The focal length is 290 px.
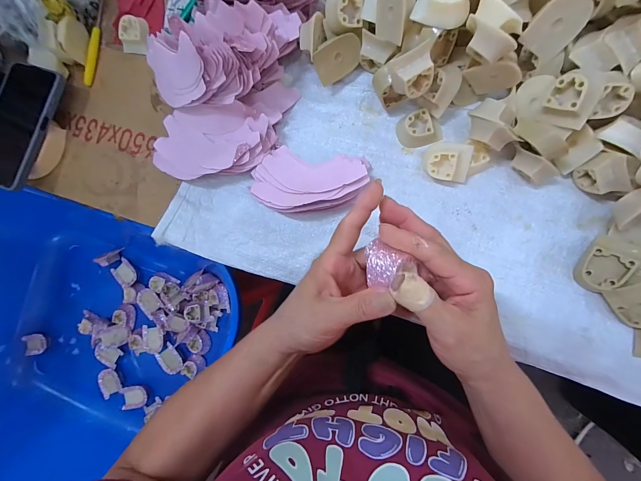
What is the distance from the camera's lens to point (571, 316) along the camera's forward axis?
12.38 inches

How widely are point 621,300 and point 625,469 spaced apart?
1.06 meters

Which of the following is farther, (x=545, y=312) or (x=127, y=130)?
(x=127, y=130)

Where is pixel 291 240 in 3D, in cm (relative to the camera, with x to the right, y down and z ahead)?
(-3.6, 0.0, 36.6)

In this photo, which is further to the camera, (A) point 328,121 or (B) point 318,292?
(A) point 328,121

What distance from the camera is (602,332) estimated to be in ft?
1.01

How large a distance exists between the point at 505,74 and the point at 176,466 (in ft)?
1.54

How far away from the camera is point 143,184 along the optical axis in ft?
1.27

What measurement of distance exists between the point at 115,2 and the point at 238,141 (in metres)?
0.28

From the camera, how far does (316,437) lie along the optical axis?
8.44 inches

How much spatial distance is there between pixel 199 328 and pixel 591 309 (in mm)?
605

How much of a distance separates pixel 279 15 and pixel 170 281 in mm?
505

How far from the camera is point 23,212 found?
1.858ft

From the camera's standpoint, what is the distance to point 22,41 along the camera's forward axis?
1.278 feet

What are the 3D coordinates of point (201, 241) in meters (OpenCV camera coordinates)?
(-0.151, 0.001, 0.373)

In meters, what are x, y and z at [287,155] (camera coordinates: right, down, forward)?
(-0.039, -0.101, 0.352)

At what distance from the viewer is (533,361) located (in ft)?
1.06

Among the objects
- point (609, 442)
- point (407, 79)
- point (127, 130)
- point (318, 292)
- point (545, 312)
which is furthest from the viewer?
point (609, 442)

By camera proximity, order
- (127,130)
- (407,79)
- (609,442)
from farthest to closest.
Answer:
1. (609,442)
2. (127,130)
3. (407,79)

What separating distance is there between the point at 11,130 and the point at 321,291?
0.51 meters

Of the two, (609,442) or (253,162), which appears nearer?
(253,162)

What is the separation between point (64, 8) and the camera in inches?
15.09

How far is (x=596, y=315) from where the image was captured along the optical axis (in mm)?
310
